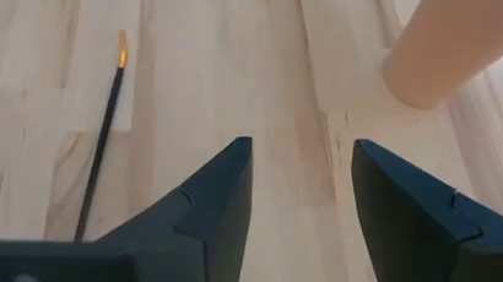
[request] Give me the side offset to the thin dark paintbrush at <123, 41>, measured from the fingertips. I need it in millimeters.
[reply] left: 126 millimeters
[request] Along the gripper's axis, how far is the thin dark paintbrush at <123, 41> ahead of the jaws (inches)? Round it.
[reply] roughly 8 inches
